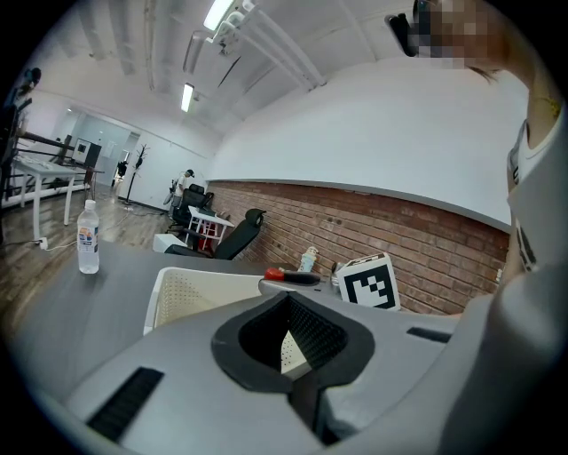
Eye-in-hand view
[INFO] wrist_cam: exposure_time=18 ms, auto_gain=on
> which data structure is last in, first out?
A stack
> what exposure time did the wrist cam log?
The wrist cam logged an exposure time of 18 ms.
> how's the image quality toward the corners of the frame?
The corners go black and the view is strongly bent, like a fisheye lens.
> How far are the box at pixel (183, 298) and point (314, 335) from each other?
The distance is about 13.1 inches.
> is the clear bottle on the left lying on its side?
No, it's upright
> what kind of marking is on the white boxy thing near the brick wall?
A black and white square fiducial-style marker
